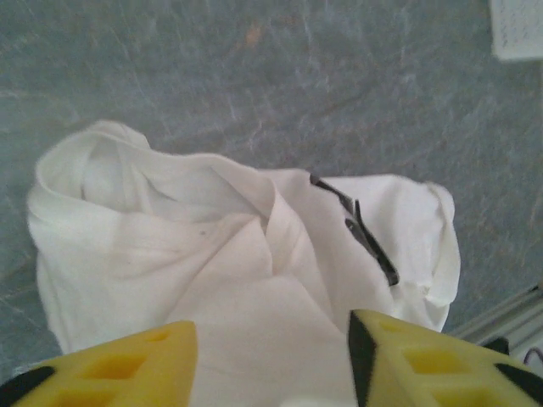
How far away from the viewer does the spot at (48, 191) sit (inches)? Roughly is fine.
7 inches
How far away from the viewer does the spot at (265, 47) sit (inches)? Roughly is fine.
11 inches
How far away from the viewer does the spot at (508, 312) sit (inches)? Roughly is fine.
21 inches
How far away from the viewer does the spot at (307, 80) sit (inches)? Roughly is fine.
12 inches
